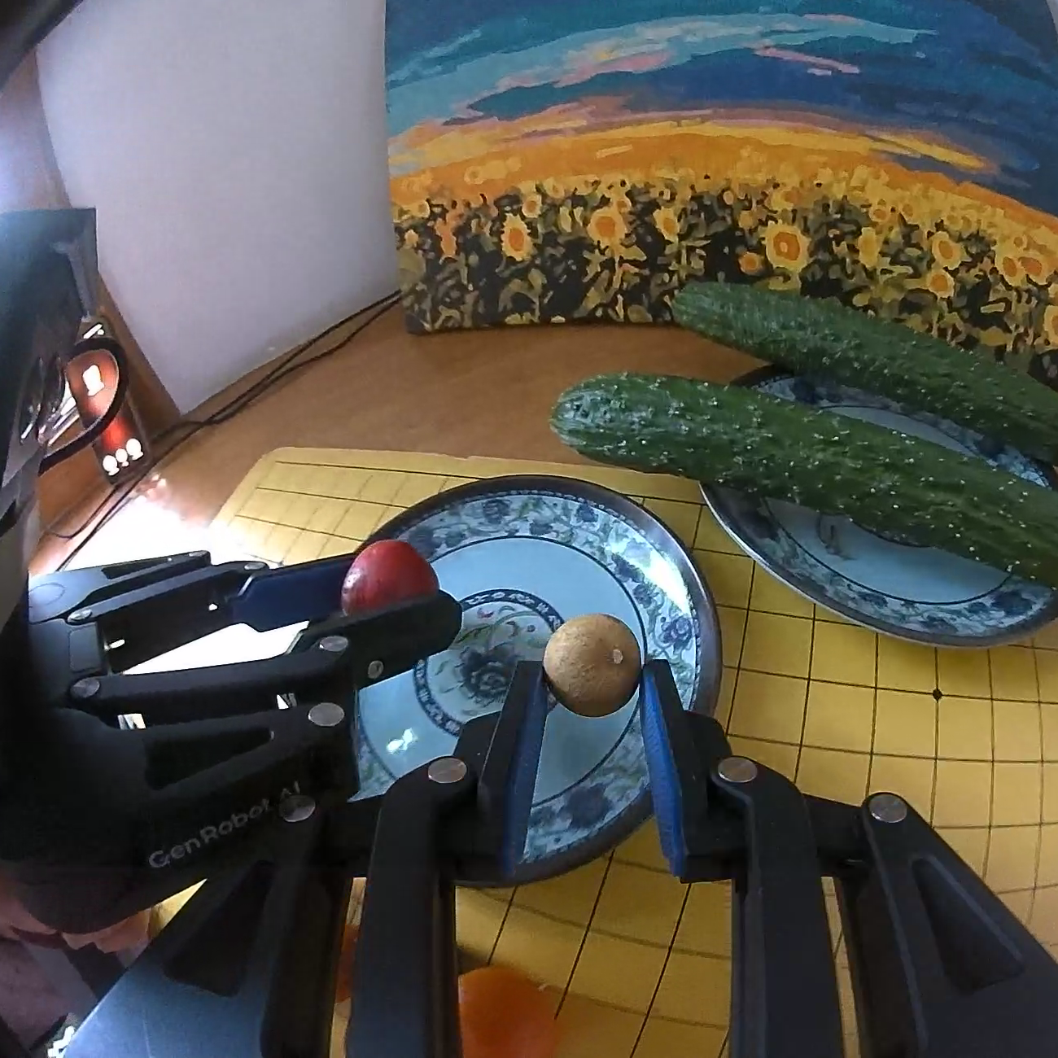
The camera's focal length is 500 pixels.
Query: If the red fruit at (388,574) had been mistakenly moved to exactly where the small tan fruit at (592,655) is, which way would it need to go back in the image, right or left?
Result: left
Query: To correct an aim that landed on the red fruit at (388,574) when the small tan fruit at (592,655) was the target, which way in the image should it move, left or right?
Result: right
